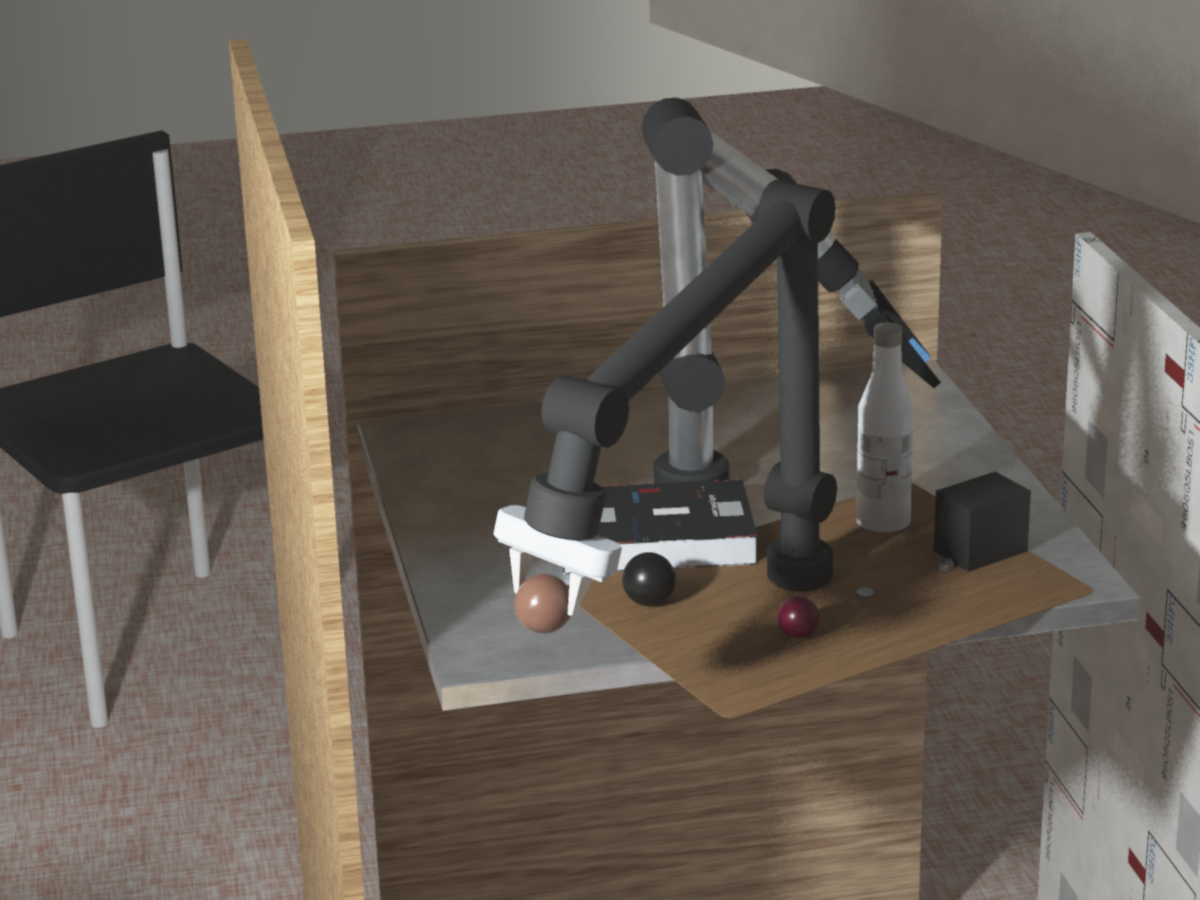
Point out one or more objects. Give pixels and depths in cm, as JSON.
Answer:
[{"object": "block", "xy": [982, 521], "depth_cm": 273.9}]

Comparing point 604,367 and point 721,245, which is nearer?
point 604,367

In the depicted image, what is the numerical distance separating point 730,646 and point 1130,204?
13.450 feet

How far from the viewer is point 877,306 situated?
9.393 ft

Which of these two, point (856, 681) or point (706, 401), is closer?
point (706, 401)

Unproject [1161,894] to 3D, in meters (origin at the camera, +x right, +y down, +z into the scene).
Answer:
(0.703, 0.557, 3.230)

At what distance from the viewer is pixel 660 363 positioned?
2.35 m

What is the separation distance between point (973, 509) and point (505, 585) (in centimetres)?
50.3

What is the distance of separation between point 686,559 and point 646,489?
5.26 inches

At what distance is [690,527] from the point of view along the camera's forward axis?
2.79m

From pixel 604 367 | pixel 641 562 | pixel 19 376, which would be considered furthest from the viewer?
pixel 19 376

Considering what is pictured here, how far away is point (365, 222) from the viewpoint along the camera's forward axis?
254.89 inches

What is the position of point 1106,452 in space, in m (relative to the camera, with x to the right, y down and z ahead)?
(0.637, 0.003, 3.246)

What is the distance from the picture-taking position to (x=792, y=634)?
103.10 inches

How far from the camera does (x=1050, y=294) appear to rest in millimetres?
5924

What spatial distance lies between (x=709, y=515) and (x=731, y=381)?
0.45 meters

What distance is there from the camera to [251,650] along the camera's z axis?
4.51 metres

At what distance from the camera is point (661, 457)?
295.3 centimetres
